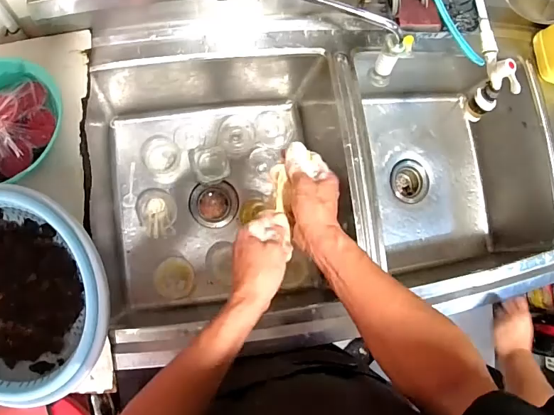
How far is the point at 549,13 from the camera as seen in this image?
1.938 ft

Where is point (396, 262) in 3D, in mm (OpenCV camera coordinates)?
(297, 136, 1048)

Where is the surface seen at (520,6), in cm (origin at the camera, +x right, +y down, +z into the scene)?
(42.8, -33.6, 60.9)

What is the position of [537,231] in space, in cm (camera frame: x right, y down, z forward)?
(63.4, 6.5, 92.5)

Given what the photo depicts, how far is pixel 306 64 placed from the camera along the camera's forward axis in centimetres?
85.9

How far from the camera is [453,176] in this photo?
3.682 ft

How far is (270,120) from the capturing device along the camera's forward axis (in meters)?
1.012

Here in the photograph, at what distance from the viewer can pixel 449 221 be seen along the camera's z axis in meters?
1.117

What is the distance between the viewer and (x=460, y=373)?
1.278 ft

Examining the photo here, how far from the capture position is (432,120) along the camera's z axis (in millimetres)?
1136

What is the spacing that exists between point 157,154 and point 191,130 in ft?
0.313

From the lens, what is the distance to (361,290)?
47.8 cm

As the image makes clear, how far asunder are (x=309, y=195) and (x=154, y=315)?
1.801ft

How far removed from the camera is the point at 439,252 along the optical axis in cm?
106.0
